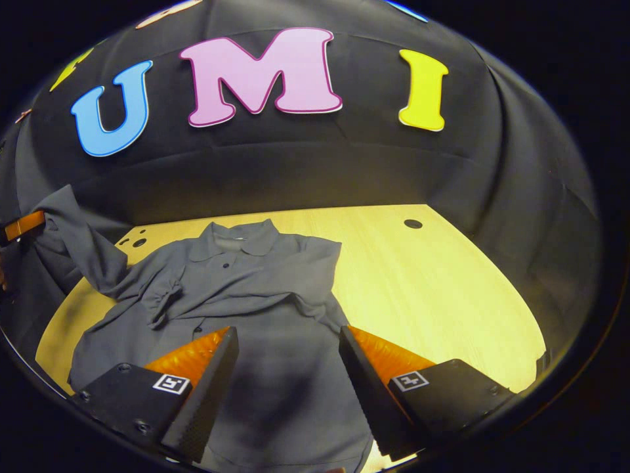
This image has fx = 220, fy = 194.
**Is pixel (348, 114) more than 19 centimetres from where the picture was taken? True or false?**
True

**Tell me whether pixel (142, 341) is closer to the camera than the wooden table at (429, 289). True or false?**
True

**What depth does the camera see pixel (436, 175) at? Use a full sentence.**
The z-distance from the camera to pixel (436, 175) is 59.5 centimetres.

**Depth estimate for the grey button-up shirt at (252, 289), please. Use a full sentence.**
From where the picture was taken, the grey button-up shirt at (252, 289) is about 30.3 centimetres away.

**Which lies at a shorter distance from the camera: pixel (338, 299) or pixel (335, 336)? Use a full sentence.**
Of pixel (335, 336) and pixel (338, 299), the one nearer the lens is pixel (335, 336).

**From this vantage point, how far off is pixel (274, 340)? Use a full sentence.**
In camera coordinates, pixel (274, 340) has a depth of 26.1 centimetres.

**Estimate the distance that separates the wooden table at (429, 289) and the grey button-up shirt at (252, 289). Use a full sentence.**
The grey button-up shirt at (252, 289) lies at a distance from the wooden table at (429, 289) of about 31.1 centimetres.

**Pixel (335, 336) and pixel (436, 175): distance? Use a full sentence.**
The distance from pixel (335, 336) to pixel (436, 175) is 63.4 centimetres.

